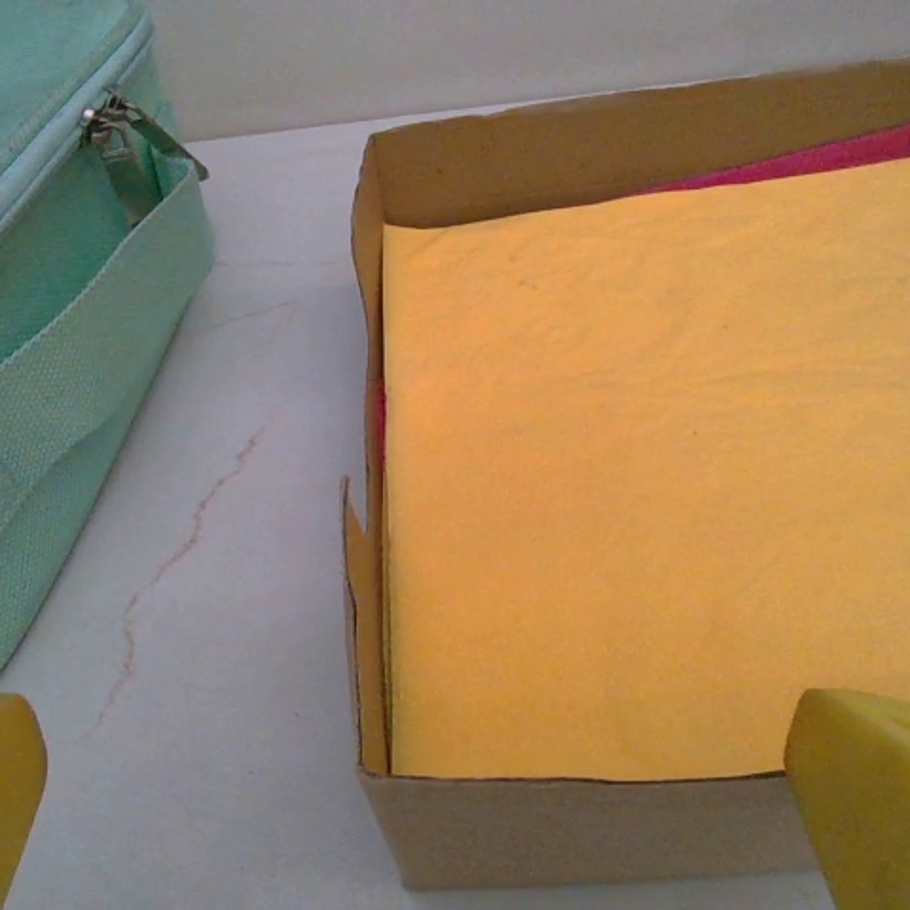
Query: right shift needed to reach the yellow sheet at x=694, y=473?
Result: yes
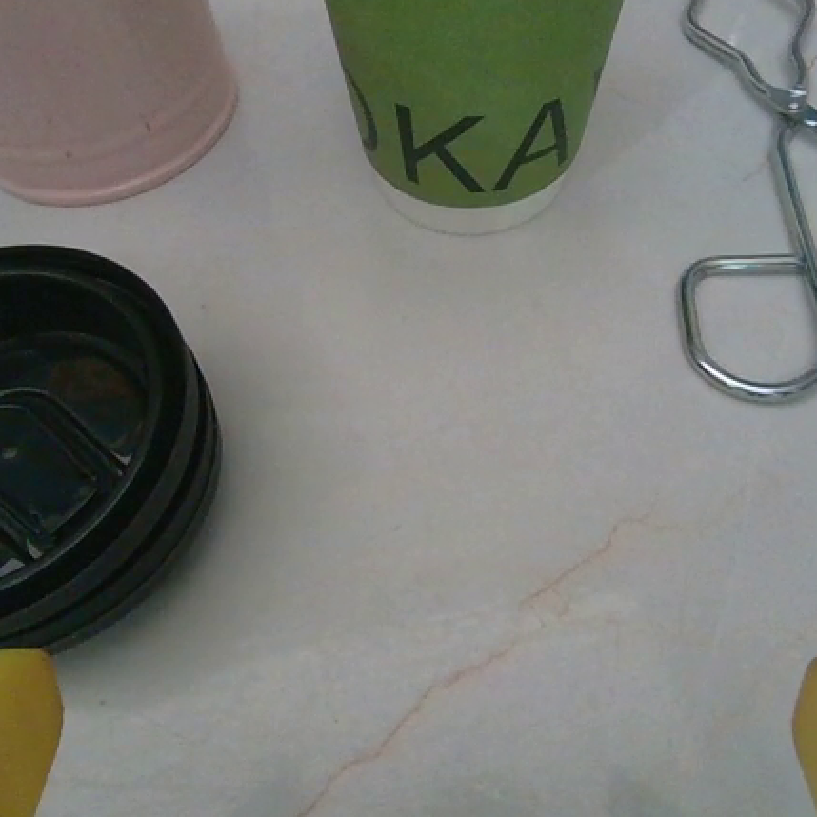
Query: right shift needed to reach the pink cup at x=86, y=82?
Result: no
